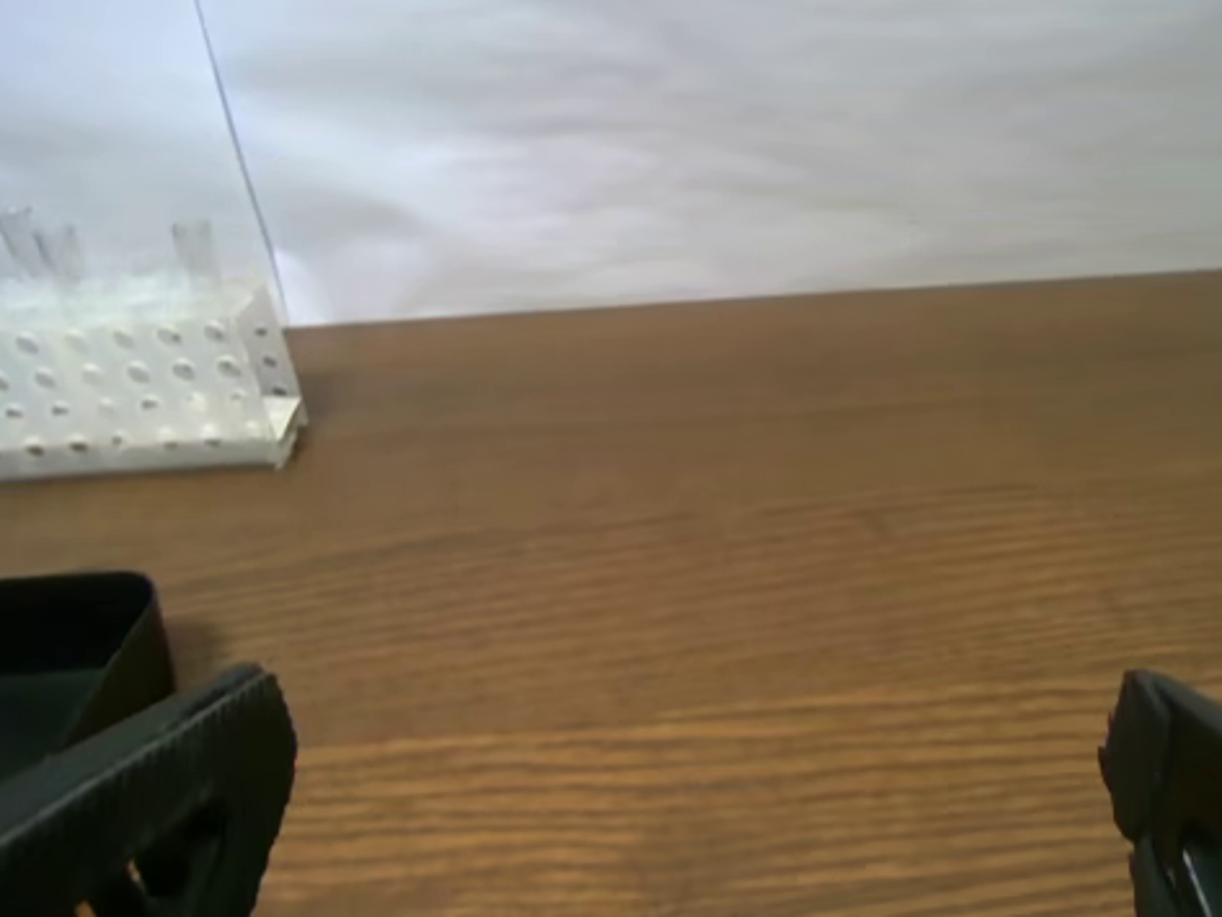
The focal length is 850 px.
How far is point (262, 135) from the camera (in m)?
0.54
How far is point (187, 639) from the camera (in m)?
0.34
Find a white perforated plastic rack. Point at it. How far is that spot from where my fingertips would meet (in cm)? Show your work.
Where the fingertips would meet: pixel (704, 711), depth ≈ 9.8 cm
White perforated plastic rack: pixel (117, 373), depth ≈ 42.0 cm
Forward = object depth − fingertip depth = 42.0 − 9.8 = 32.2 cm
Right of the fingertips ≈ -29.3 cm
Down from the fingertips ≈ -7.3 cm
Distance = √(forward² + right² + down²) = √(32.2² + (-29.3)² + (-7.3)²) = 44.1 cm
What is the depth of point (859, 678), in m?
0.32
